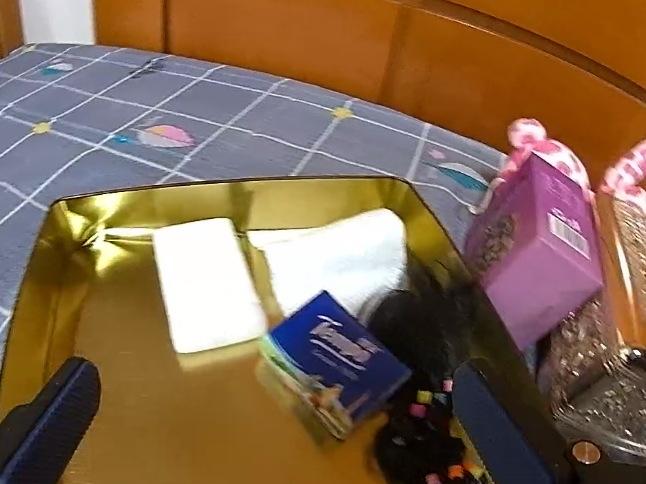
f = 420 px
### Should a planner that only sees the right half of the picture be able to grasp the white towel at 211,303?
no

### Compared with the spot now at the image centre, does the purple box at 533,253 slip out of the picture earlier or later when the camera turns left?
earlier

